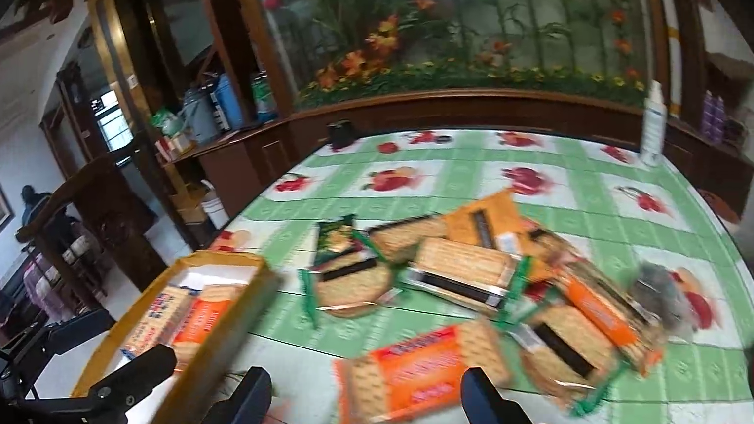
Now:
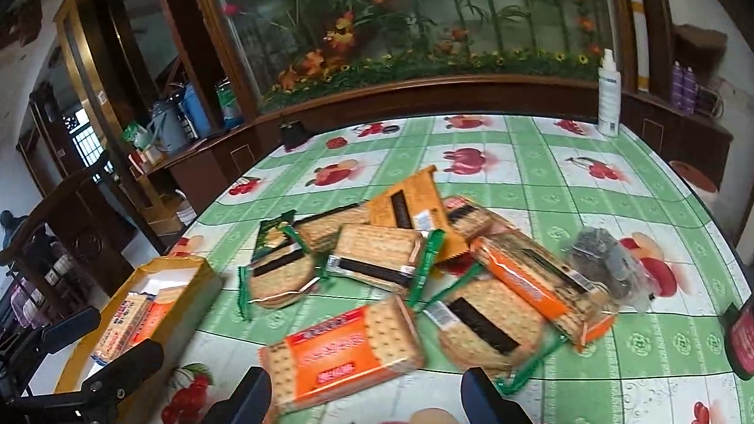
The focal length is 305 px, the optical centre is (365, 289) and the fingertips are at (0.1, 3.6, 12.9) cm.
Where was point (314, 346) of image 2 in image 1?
[405, 363]
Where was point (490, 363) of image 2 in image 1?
[571, 385]
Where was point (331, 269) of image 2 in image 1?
[410, 281]
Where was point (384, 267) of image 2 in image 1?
[472, 285]
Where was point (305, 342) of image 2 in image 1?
[396, 359]
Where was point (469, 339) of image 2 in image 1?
[553, 362]
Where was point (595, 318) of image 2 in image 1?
[655, 347]
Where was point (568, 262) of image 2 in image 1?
[631, 293]
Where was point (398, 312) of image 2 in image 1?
[489, 332]
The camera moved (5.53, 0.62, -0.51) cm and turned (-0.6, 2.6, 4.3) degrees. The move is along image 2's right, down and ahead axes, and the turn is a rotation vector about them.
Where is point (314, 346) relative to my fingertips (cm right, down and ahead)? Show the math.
Match in image 1: (405, 363)
Lens distortion: small
Without the rotation = (405, 363) rotated by (0.6, -2.6, -4.3) degrees = (396, 357)
Parallax in x = 396 - 314 = 82 px
Pixels from centre = 396 - 365 = 31 px
Depth = (focal length × move right - pixels from centre × move ahead) / parallax = (305 × 5.53 - 31 × (-0.51)) / 82 = (1686.65 - (-15.81)) / 82 = 1702.46 / 82 = 20.8 cm
Right of the camera = (x - centre x) × depth / focal length = (314 - 365) × 20.8 / 305 = -3.5 cm
Down from the camera = (y - centre y) × depth / focal length = (346 - 289) × 20.8 / 305 = 3.9 cm
From the fingertips = (right, down, depth) - fingertips = (-3.5, 3.9, 20.8) - (0.1, 3.6, 12.9) = (-3.6, 0.3, 7.9) cm
Between the fingers? no
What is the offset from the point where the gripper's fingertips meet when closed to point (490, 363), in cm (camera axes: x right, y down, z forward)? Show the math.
Match in image 1: (571, 385)
Lens distortion: too large to triangulate
Depth by eye ≈ 16.6 cm
Right of the camera ≈ 7.4 cm
Down from the camera ≈ 4.4 cm
From the fingertips = (right, down, depth) - fingertips = (7.4, 4.4, 16.6) - (0.1, 3.6, 12.9) = (7.3, 0.8, 3.7) cm
Between the fingers? no
